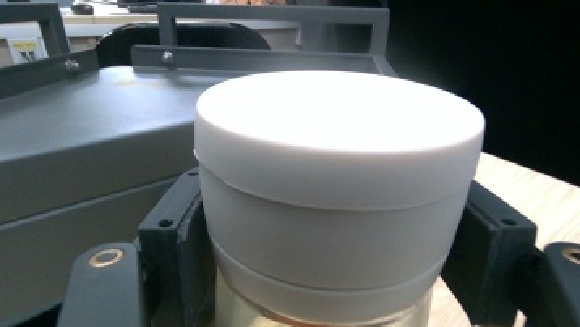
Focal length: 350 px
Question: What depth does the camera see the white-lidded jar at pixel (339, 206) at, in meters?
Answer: Around 0.059 meters.

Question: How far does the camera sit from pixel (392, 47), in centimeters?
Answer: Around 148.3 centimeters.

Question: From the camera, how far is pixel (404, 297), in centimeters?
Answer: Around 7.2 centimeters.

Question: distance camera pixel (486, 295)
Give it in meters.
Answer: Around 0.076 meters.

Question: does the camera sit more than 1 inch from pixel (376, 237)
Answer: Yes.

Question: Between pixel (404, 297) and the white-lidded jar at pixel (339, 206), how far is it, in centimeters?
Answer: Around 2.8 centimeters.

